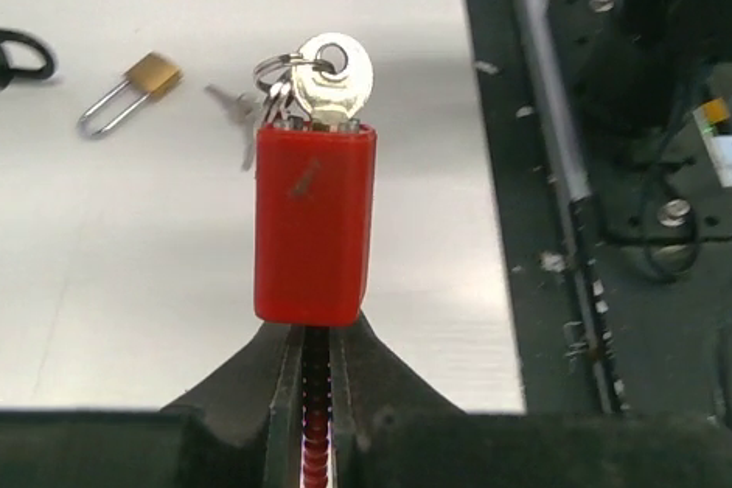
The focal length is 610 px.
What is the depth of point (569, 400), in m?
0.298
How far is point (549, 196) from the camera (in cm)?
36.5
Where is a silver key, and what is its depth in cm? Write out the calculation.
Position in the image: (333, 97)
Endpoints: (301, 108), (363, 46)
Size in pixels = sqrt((363 - 301)^2 + (108 - 46)^2) = 88 px
Physical size: about 1.5 cm
Distance from the camera = focal length * physical size / size in pixels = 610 * 1.5 / 88 = 10.4 cm
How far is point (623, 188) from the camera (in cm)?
33.3
